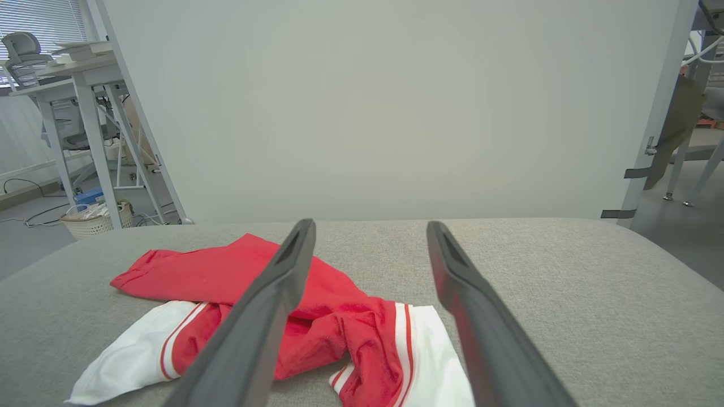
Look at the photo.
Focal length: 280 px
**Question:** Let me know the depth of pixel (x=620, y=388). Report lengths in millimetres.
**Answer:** 200

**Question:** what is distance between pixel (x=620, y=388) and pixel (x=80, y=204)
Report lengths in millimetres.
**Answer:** 2135

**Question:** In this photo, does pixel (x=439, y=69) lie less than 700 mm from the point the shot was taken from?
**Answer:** Yes

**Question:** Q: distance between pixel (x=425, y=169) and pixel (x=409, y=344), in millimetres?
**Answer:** 477

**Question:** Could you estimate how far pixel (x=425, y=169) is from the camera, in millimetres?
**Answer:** 637

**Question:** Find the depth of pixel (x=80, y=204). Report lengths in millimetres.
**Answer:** 1453

